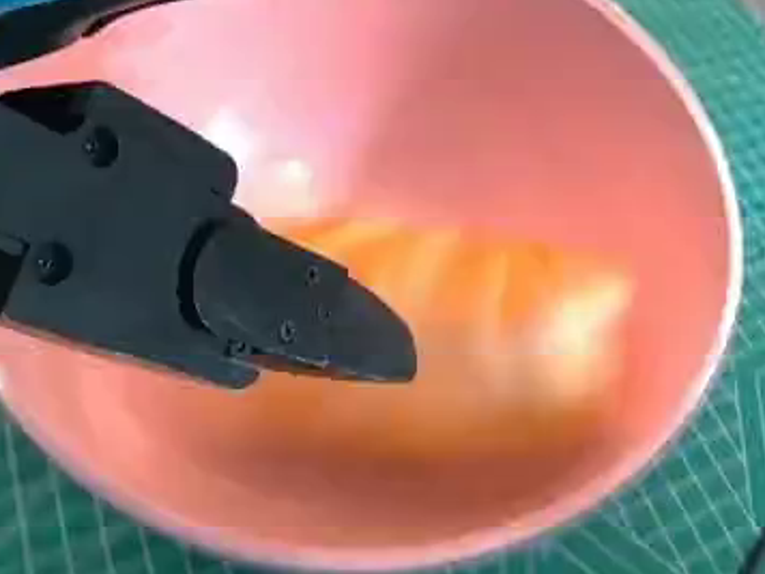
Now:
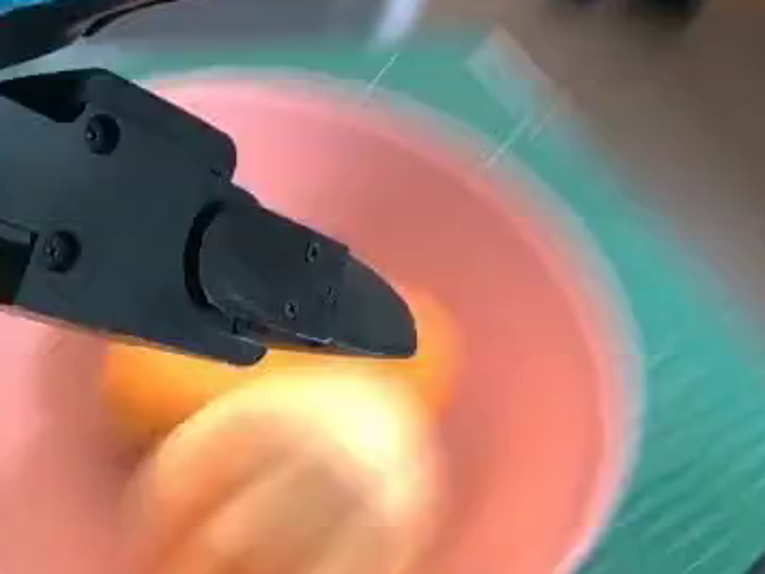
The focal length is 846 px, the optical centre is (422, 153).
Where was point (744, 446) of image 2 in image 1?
out of view
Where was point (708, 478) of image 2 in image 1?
out of view
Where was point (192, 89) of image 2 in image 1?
out of view
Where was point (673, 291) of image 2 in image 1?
out of view
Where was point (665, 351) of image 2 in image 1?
out of view
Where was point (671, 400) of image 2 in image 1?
out of view
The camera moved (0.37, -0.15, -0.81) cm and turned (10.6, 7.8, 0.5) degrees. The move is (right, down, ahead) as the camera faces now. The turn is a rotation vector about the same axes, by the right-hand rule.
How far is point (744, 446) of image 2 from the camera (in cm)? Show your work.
Match in image 1: out of view, so can't triangulate
Estimated depth ≈ 34.4 cm
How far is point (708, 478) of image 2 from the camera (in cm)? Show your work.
Match in image 1: out of view, so can't triangulate
Estimated depth ≈ 32.7 cm
